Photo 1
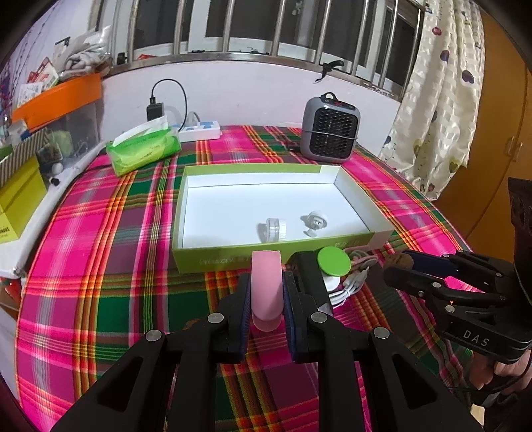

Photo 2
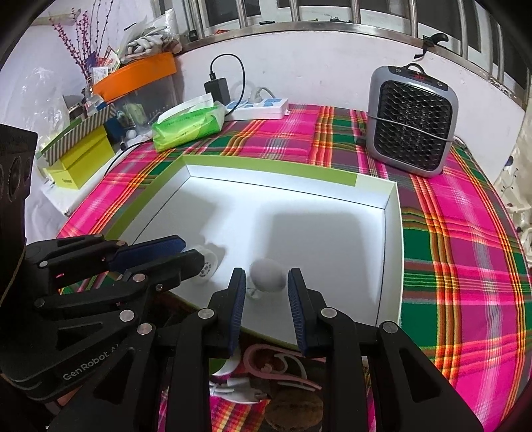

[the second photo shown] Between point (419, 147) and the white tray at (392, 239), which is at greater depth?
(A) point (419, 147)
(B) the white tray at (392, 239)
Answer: (A) point (419, 147)
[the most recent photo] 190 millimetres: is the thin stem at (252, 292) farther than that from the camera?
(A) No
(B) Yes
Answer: (A) No
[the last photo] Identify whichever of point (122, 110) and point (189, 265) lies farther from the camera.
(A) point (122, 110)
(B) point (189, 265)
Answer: (A) point (122, 110)
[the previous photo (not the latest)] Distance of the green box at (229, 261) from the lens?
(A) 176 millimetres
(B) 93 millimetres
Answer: (A) 176 millimetres
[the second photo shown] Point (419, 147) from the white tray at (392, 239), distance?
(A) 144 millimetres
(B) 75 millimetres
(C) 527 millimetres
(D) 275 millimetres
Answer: (A) 144 millimetres
